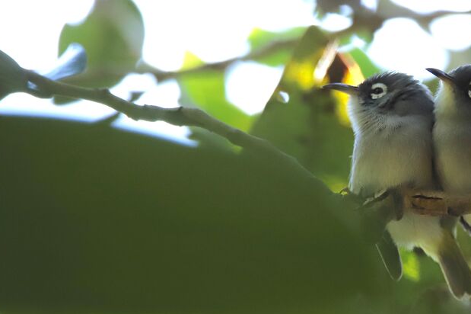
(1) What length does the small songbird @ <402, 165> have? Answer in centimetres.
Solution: 9.8 cm.
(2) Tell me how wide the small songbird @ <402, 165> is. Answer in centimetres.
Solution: 3.6 cm.
